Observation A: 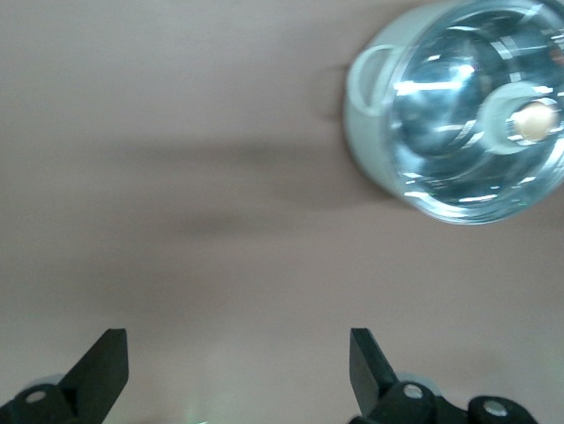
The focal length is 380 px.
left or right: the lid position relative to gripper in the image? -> Right
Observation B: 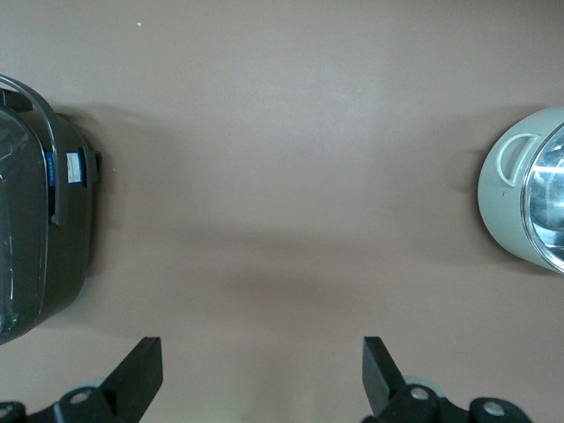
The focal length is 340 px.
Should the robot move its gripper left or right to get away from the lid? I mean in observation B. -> Right
